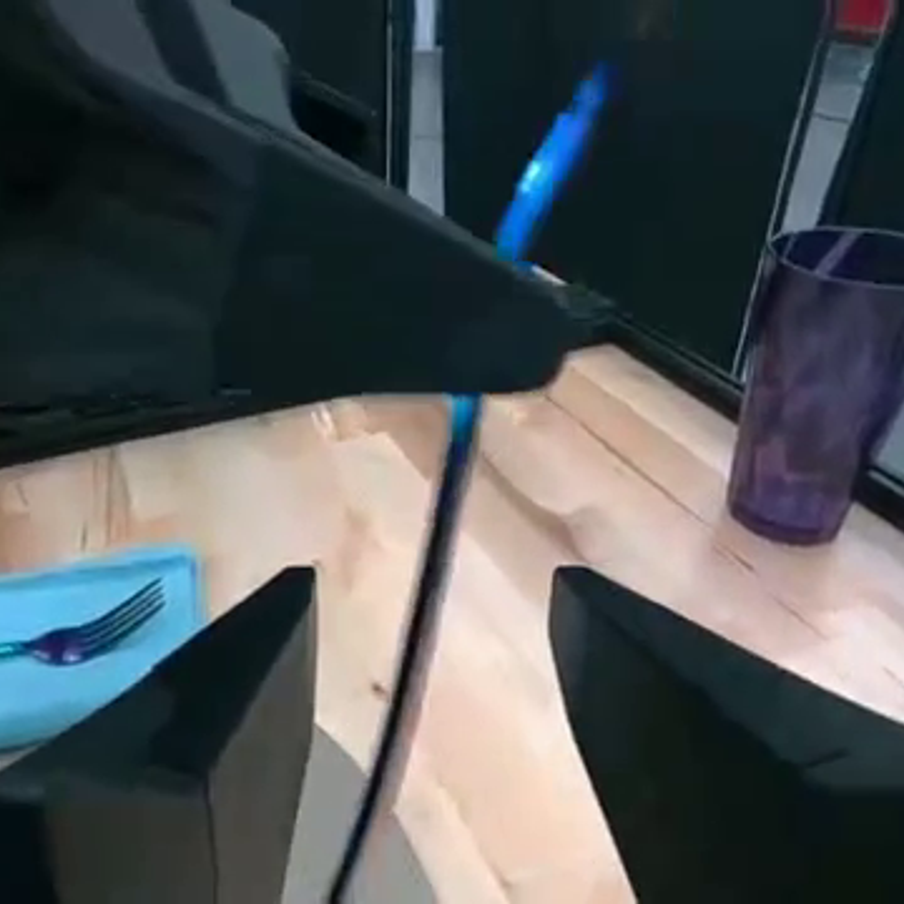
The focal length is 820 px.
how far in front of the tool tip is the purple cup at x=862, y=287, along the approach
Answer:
Approximately 0.276 m
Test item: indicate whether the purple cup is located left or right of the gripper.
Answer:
Right
